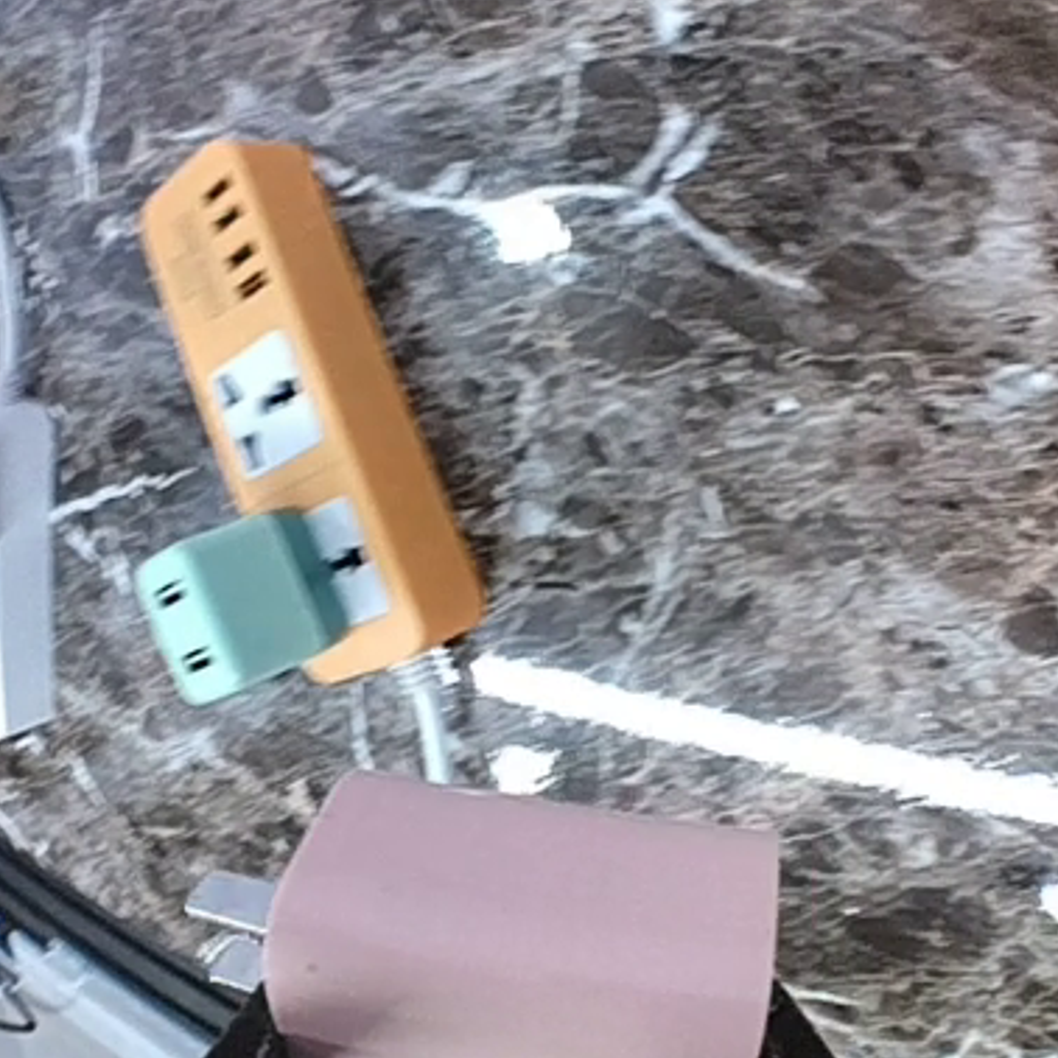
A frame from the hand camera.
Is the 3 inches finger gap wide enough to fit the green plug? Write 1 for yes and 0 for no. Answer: 1
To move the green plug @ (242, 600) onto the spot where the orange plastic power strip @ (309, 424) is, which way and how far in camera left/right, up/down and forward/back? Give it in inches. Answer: 0.5 inches right, 1.8 inches up, 0.8 inches forward
